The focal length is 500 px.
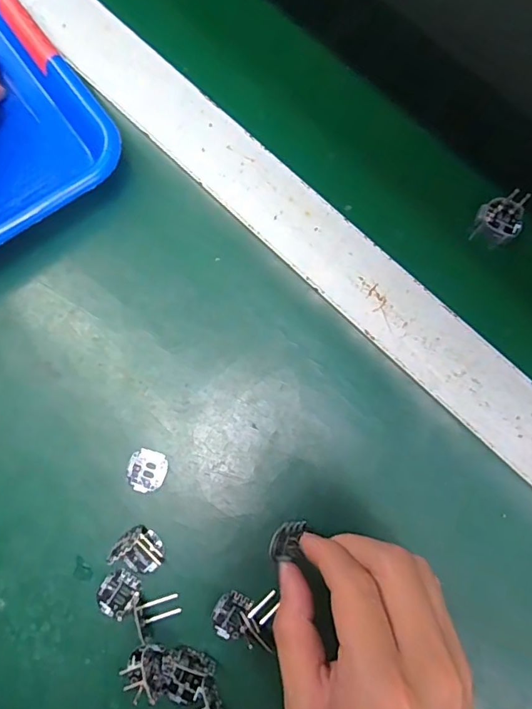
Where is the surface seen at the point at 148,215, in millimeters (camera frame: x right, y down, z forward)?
(-78, -92, 330)

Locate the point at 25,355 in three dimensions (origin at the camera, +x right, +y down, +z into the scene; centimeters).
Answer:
(-14.9, 0.0, 30.7)

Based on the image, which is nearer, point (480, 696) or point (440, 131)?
point (480, 696)

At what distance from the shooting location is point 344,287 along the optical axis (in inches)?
12.63

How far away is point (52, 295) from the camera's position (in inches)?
12.45

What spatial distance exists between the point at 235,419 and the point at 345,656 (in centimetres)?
14.2

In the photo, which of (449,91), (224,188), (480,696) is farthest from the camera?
(449,91)

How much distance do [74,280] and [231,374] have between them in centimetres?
12.0

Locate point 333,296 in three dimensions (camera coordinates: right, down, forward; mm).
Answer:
(43, -37, 319)

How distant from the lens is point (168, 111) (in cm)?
34.7

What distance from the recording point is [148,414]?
302 millimetres

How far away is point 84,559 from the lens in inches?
11.18

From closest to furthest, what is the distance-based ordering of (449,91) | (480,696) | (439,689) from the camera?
(439,689) → (480,696) → (449,91)

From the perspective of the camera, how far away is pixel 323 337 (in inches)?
12.25

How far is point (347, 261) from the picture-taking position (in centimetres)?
32.4

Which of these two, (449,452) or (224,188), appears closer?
(449,452)

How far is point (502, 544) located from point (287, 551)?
0.425 feet

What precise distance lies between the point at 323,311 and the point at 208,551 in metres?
0.160

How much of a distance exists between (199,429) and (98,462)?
0.206ft

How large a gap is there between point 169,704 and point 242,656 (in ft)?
0.153

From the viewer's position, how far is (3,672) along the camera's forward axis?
26.9 centimetres

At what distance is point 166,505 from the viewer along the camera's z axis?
29.0 centimetres

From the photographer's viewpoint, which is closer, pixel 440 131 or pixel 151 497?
pixel 151 497
